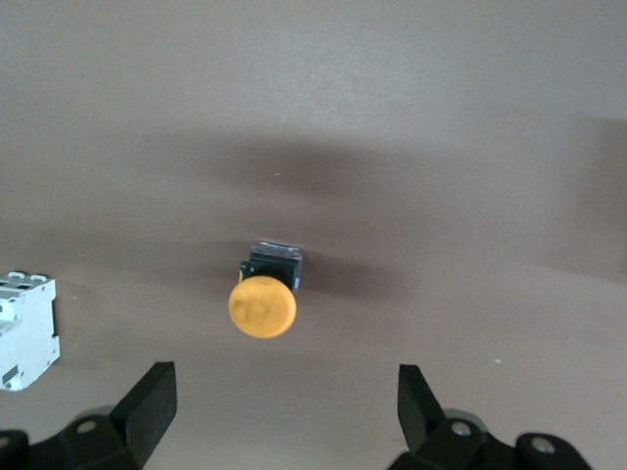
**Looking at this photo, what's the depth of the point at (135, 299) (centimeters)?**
About 29.7 centimeters

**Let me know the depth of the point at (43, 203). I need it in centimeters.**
About 27.5 centimeters

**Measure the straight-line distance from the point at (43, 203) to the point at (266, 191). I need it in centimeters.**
About 16.5 centimeters

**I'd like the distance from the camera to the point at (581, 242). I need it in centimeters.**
About 27.8 centimeters

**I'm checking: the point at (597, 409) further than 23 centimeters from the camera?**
Yes

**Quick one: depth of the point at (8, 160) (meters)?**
About 0.266 meters

